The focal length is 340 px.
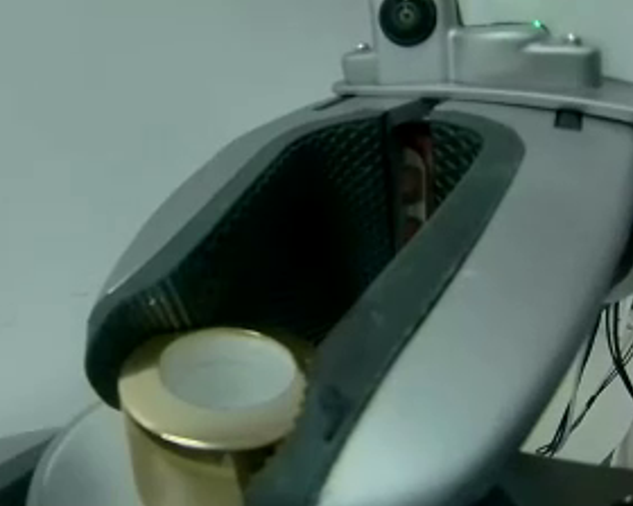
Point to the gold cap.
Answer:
(211, 421)

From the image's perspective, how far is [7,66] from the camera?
28.3 cm

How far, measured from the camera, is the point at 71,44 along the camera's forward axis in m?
0.340

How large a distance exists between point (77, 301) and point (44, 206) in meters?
0.145

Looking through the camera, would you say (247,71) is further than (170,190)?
Yes

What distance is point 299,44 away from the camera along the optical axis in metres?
0.661

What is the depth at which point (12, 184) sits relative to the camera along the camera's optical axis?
0.312m

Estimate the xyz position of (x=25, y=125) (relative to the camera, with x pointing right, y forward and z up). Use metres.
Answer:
(-0.354, 0.314, 0.172)

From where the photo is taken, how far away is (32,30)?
29.7 cm

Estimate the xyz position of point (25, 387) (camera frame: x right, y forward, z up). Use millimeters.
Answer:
(-400, 346, -197)

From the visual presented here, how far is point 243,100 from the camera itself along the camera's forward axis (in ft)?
1.879

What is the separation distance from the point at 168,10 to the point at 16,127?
30.2 centimetres

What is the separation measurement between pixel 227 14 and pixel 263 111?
188 mm

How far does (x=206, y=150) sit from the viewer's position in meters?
0.528

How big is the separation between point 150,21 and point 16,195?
1.086ft

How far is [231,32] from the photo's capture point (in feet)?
1.751

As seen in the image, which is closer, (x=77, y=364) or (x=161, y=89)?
(x=77, y=364)

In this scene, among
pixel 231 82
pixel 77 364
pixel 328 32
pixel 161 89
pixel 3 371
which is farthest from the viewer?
pixel 328 32
